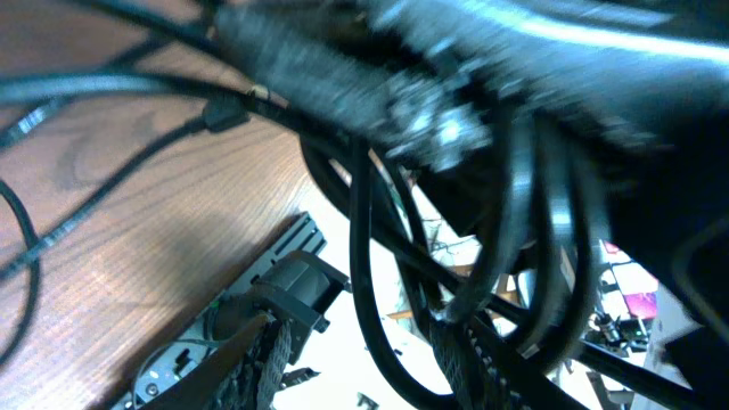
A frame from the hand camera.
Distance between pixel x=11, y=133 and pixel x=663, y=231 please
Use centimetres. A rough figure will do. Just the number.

44

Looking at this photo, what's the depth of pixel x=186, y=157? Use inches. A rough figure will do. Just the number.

17

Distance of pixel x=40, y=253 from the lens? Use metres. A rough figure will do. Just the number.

0.30

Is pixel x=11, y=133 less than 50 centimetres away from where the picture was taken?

Yes

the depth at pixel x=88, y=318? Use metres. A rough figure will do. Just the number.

0.32

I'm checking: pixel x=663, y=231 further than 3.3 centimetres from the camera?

Yes

